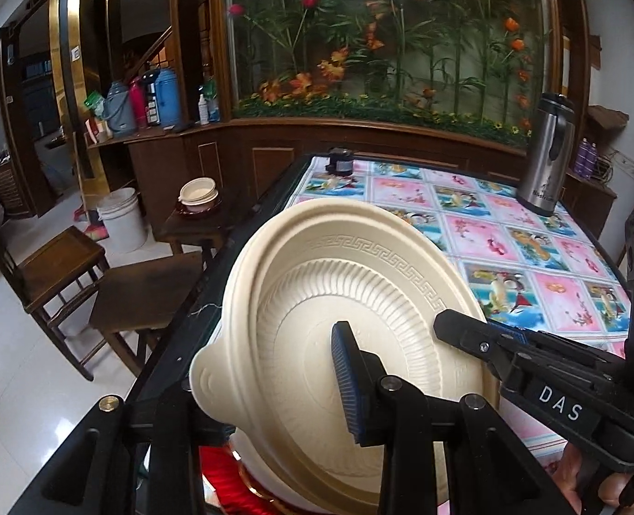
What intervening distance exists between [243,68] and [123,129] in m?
0.818

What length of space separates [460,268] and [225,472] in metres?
0.394

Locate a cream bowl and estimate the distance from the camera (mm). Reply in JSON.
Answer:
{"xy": [343, 304], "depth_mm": 158}

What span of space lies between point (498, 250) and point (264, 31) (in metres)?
1.427

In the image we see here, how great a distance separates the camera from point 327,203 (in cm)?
13.8

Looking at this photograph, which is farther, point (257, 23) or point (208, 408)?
point (257, 23)

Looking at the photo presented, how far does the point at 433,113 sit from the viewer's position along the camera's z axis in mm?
1245

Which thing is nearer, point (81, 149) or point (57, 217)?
point (81, 149)

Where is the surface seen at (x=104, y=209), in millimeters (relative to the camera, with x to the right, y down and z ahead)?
(-1365, -315, 1450)

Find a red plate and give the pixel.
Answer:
(288,507)

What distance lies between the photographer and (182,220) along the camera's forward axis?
1.012m

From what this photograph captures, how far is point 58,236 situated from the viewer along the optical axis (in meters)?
0.932

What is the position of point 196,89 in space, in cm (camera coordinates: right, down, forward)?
(-66.1, -95.5, 130.8)

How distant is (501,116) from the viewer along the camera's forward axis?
1183 mm

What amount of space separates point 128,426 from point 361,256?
14.0 centimetres

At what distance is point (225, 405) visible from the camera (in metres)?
0.071

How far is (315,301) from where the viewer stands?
0.494 ft

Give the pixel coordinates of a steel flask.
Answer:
(544,151)

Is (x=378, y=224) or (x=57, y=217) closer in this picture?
(x=378, y=224)

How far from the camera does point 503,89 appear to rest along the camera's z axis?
43.01 inches
